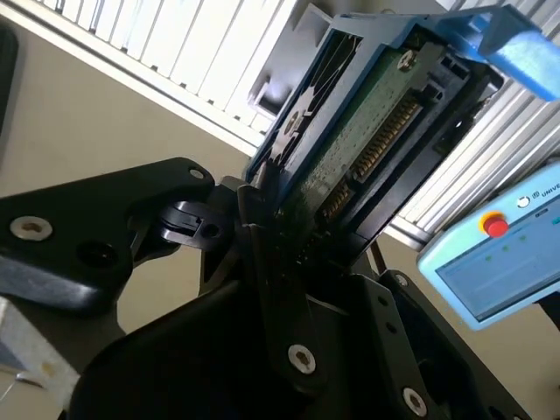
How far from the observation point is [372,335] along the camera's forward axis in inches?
3.35

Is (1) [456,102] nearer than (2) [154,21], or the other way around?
(1) [456,102]

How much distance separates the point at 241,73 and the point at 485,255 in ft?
1.470

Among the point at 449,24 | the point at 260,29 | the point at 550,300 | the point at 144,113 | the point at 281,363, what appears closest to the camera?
the point at 281,363

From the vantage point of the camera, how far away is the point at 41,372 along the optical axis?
0.202 feet

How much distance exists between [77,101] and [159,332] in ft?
4.803

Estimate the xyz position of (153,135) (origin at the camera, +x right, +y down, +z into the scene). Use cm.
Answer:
(-47.7, -27.9, 132.2)

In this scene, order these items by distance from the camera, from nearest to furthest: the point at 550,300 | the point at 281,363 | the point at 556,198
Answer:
the point at 281,363, the point at 556,198, the point at 550,300

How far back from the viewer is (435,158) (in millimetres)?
99

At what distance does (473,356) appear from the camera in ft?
0.321

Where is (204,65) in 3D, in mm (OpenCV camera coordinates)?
(-94, -182, 439)

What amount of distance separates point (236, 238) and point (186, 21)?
399 mm

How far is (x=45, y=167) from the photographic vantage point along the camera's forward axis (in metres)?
1.416

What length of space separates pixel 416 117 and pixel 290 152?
0.066m

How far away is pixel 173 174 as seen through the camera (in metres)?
0.107

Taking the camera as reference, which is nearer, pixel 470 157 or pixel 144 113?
pixel 470 157

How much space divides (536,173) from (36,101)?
5.034 feet

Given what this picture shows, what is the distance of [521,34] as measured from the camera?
72 millimetres

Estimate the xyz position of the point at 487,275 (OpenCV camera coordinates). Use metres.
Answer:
(0.334, 0.107, 0.547)

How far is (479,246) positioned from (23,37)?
147.9cm

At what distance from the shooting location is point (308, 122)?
151mm

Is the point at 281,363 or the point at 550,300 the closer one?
the point at 281,363

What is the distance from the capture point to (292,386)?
63mm
